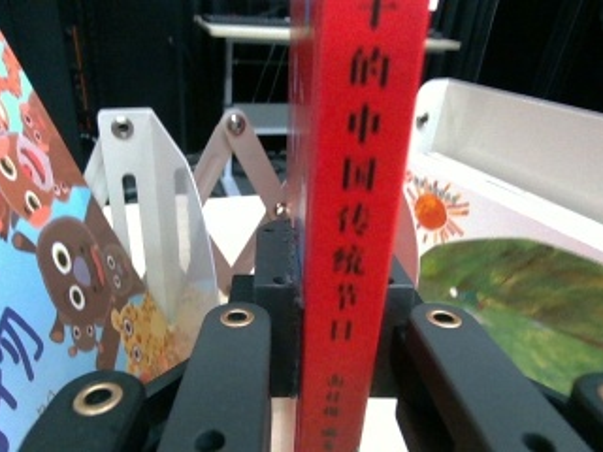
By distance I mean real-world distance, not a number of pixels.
Distance (pixel column 251, row 162, pixel column 59, row 358): 12.9 centimeters
range delta pixel column 436, row 264 minus pixel column 81, row 339: 10.3 centimeters
distance camera to pixel column 575, row 66: 150.5 centimeters
pixel column 59, row 358/pixel column 417, row 161 farther from lens: Pixel column 417, row 161
3D distance between pixel column 370, row 326 and pixel column 81, row 339: 12.1 centimeters
estimated depth of pixel column 370, row 326: 6.6 centimeters
line length pixel column 436, row 264 to pixel column 417, row 161: 6.2 centimeters
depth to pixel column 251, row 162: 21.8 centimeters
